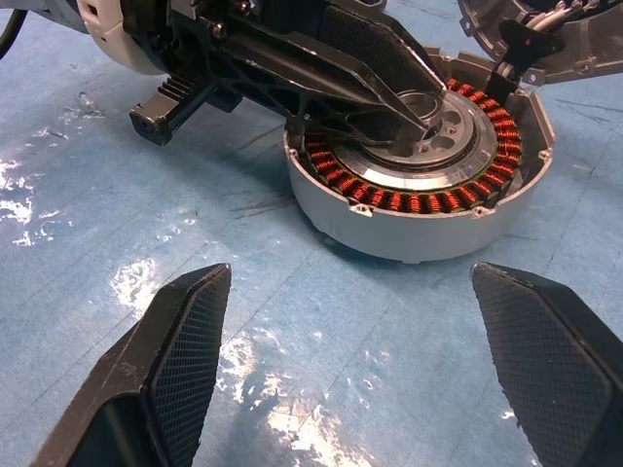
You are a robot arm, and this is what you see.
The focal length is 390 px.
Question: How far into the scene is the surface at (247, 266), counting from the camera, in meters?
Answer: 0.147 meters

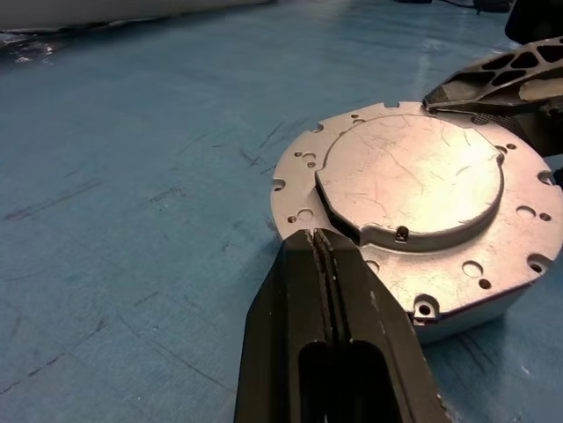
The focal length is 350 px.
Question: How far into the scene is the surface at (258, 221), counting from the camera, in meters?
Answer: 0.168 meters

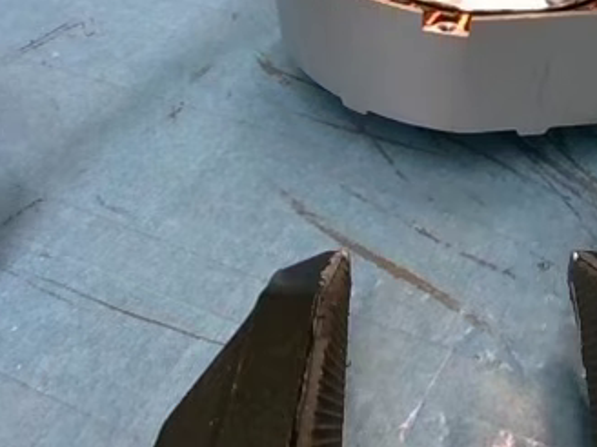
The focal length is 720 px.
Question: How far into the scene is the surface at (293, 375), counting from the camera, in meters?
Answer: 0.078 meters

